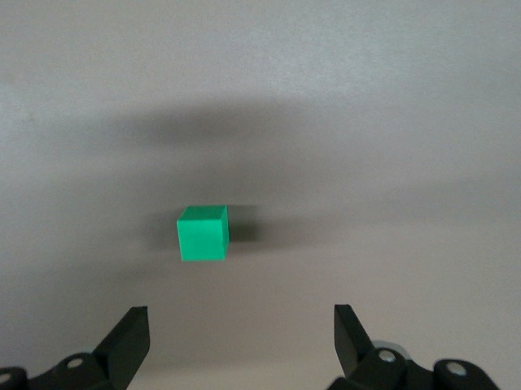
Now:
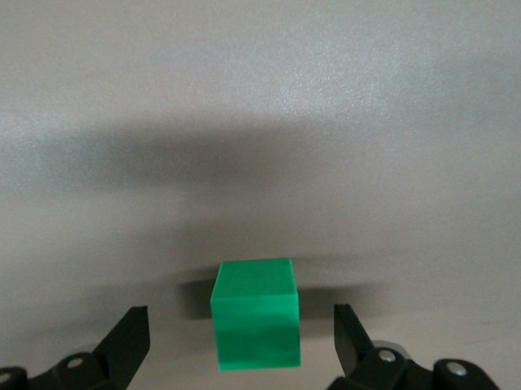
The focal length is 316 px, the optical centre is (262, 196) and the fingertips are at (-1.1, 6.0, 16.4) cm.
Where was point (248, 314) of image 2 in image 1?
[196, 229]
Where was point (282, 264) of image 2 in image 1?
[219, 207]
